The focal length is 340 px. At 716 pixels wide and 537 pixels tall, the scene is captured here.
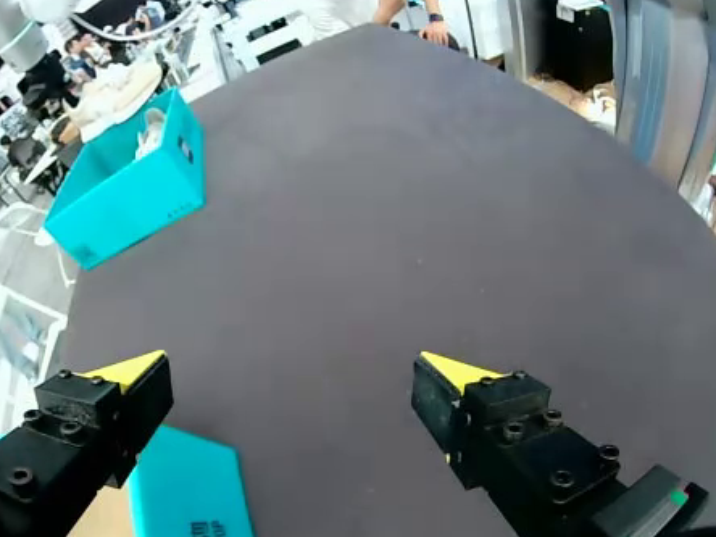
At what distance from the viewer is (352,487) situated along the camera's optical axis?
255 millimetres

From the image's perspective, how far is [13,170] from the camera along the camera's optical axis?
10.385 ft

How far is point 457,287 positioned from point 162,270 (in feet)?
1.394

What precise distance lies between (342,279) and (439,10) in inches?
52.28

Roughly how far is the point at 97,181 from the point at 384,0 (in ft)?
3.505

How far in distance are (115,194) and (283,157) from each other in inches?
11.87

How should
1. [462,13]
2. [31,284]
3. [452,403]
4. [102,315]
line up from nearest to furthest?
1. [452,403]
2. [102,315]
3. [462,13]
4. [31,284]

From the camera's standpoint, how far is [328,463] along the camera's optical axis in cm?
27.2

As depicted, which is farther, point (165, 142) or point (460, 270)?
point (165, 142)

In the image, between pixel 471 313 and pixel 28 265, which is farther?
pixel 28 265

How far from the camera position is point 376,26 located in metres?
0.910

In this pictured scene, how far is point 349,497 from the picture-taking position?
0.249 metres

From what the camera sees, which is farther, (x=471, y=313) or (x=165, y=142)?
(x=165, y=142)

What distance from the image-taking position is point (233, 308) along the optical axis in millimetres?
398

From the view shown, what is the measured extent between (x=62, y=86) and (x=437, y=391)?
0.803m

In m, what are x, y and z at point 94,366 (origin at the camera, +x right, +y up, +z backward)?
(-0.379, -0.163, -0.382)

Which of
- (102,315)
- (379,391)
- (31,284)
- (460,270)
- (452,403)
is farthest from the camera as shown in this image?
(31,284)

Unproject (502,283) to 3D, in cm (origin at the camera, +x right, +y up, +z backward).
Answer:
(15.2, -1.8, -33.7)

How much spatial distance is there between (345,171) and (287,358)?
0.291 meters

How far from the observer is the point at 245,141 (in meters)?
0.643

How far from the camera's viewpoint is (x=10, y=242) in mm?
2719

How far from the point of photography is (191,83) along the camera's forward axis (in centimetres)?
207.4

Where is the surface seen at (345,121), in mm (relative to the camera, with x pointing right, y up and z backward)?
(-16, 267, -585)
